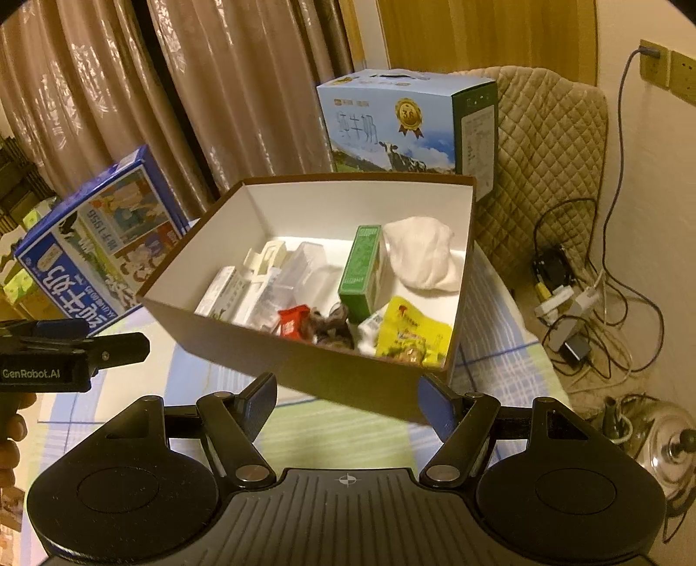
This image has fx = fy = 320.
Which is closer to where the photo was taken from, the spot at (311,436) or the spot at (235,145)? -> spot at (311,436)
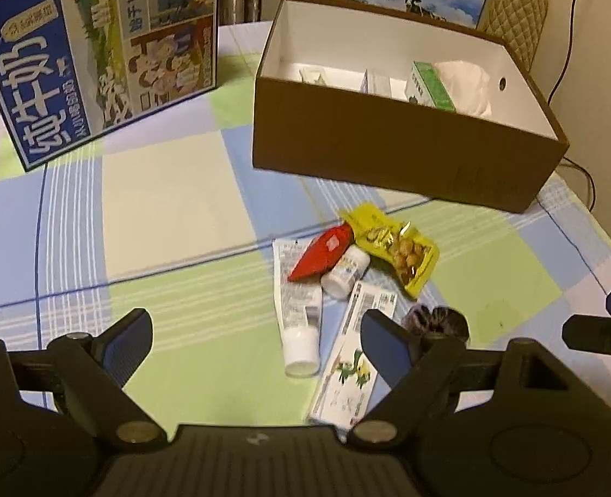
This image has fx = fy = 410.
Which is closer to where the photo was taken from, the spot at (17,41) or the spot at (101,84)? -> spot at (17,41)
